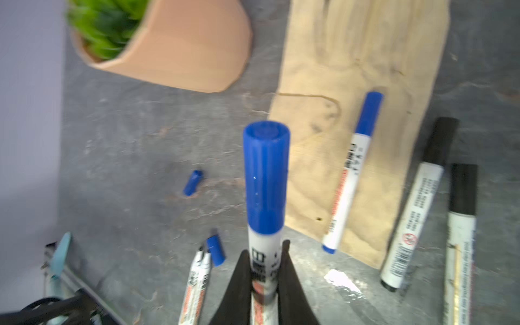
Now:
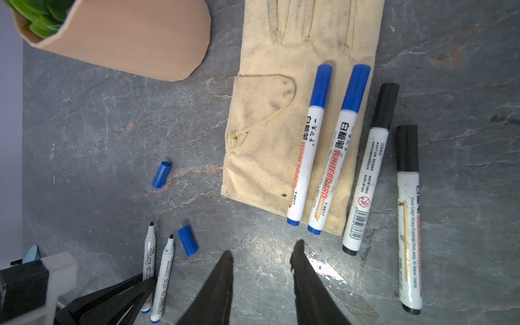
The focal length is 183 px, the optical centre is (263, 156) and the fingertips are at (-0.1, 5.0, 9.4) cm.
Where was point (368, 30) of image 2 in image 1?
[426, 58]
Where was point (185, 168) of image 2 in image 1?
[216, 179]
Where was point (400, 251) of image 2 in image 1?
[447, 295]
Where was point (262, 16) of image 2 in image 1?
[307, 34]
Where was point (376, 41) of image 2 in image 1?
[435, 69]
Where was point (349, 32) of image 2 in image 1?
[404, 59]
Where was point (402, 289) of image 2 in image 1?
out of view
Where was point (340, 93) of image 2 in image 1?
[389, 122]
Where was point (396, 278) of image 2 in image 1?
[439, 321]
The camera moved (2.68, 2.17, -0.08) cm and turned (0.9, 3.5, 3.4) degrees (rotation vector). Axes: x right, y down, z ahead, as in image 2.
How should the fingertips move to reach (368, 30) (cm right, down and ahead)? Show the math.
In image 1: (426, 58)
Lens distortion: small
Corrected for the turn = (426, 58) rotated by (-0.9, -3.5, -3.4) degrees = (400, 58)
Disparity in x = 400 - 368 = 32 px
Pixels from centre = 400 - 263 = 137 px
Depth = (focal length × move right - pixels from centre × move ahead) / disparity = (183 × 2.68 - 137 × (-0.08)) / 32 = (490.44 - (-10.96)) / 32 = 501.4 / 32 = 15.7 cm
Right of the camera ≈ 9.1 cm
Down from the camera ≈ -10.1 cm
From the fingertips = (right, down, depth) - fingertips = (9.1, -10.1, 15.7) - (-0.1, 5.0, 9.4) = (9.2, -15.1, 6.3) cm
Between the fingers? no
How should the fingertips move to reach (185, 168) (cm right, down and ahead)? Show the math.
In image 1: (216, 179)
Lens distortion: small
Corrected for the turn = (216, 179) rotated by (-0.9, -3.5, -3.4) degrees = (205, 185)
Disparity in x = 205 - 185 = 20 px
Pixels from centre = 205 - 263 = -58 px
Depth = (focal length × move right - pixels from centre × move ahead) / disparity = (183 × 2.68 - (-58) × (-0.08)) / 20 = (490.44 - 4.64) / 20 = 485.8 / 20 = 24.3 cm
Right of the camera = (x - centre x) × depth / focal length = (185 - 263) × 24.3 / 183 = -10.4 cm
Down from the camera = (y - centre y) × depth / focal length = (168 - 156) × 24.3 / 183 = 1.6 cm
From the fingertips = (right, down, depth) - fingertips = (-10.4, 1.6, 24.3) - (-0.1, 5.0, 9.4) = (-10.3, -3.4, 14.9) cm
Between the fingers? no
